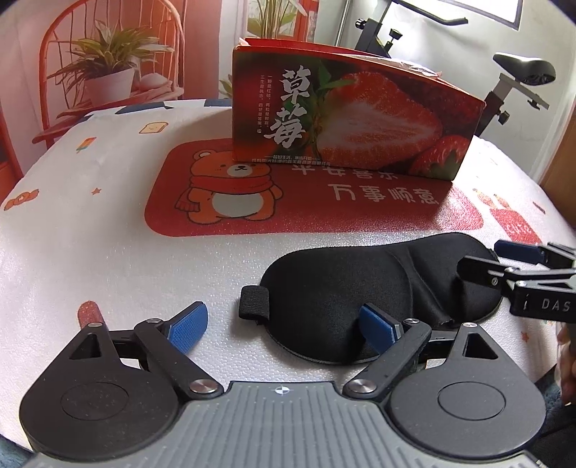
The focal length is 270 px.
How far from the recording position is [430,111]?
248 mm

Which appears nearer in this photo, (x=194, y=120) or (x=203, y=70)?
(x=194, y=120)

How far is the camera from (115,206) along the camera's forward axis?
224 millimetres

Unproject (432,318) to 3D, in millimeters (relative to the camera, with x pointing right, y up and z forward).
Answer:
(102, -52, 157)

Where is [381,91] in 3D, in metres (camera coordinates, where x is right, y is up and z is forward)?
(0.102, 0.157, 0.233)

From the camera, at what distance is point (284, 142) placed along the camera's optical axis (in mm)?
275

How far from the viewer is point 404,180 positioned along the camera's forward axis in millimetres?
304

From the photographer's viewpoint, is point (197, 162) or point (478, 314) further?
point (197, 162)

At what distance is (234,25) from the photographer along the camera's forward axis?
604mm

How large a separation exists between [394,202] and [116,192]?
0.294 meters

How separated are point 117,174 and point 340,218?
0.252 meters

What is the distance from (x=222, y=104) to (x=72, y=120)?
459 mm

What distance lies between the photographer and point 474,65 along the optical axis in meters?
0.745

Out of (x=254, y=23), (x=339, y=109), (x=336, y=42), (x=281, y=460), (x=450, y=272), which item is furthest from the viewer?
(x=336, y=42)

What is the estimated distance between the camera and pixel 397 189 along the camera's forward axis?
0.946 feet

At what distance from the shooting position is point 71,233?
0.636 ft

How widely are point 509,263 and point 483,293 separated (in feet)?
0.333

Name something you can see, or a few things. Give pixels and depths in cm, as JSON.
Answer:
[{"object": "white foam-textured table cover", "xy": [107, 252], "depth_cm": 18.6}, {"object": "black sleep mask", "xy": [378, 284], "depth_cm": 17.2}, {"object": "red bear-print mat", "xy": [288, 212], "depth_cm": 23.9}, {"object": "red strawberry-print cardboard box", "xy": [353, 119], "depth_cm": 25.8}]
